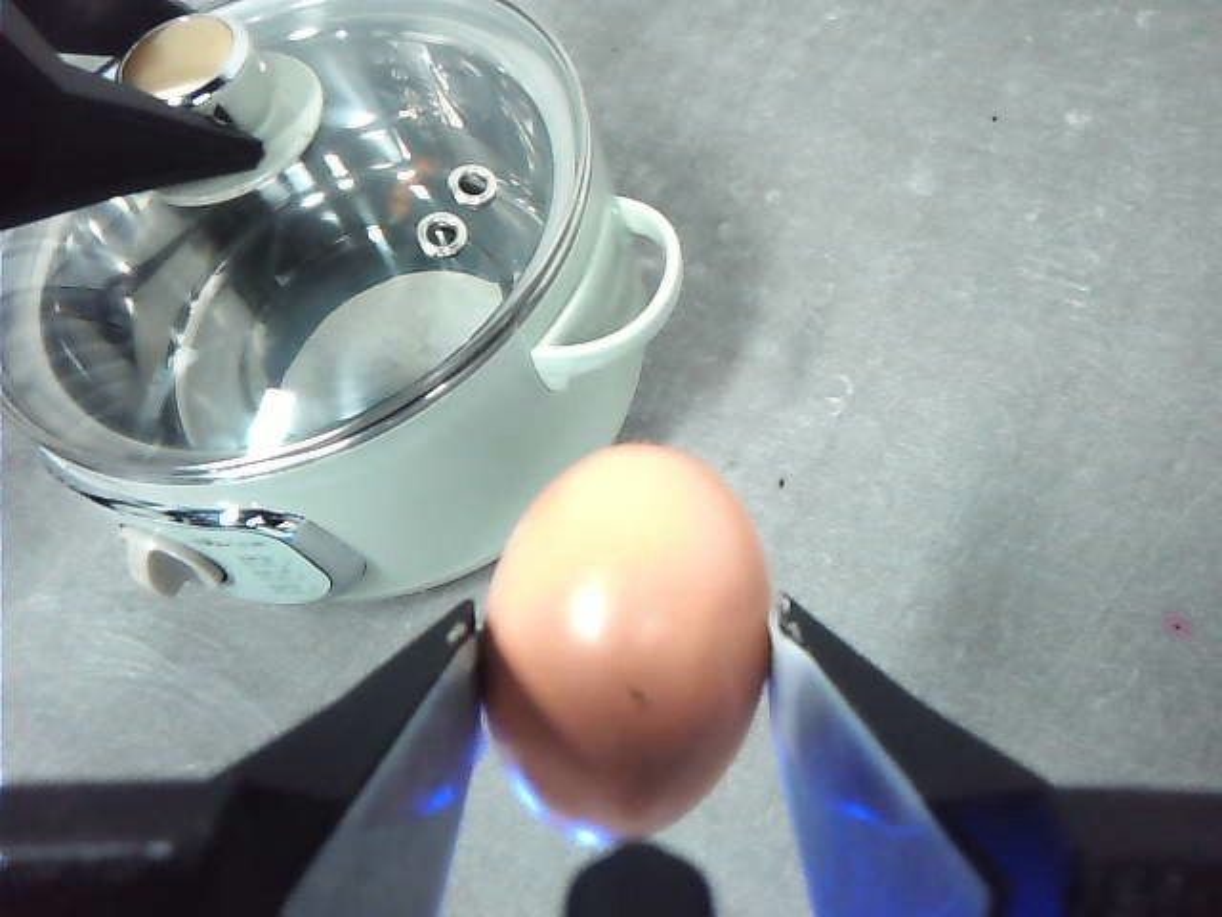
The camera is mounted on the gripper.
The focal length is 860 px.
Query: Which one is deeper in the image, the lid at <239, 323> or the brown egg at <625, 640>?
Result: lid
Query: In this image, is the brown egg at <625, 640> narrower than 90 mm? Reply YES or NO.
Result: YES.
